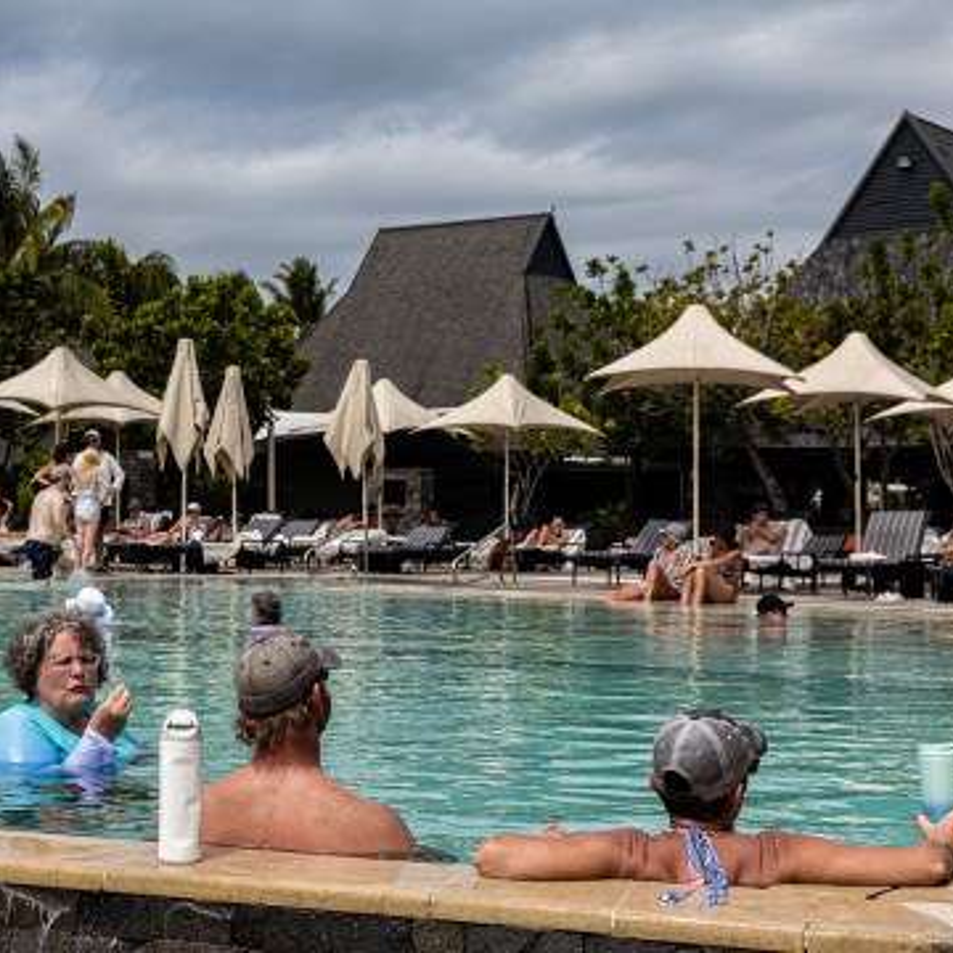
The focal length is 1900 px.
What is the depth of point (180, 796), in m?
4.297
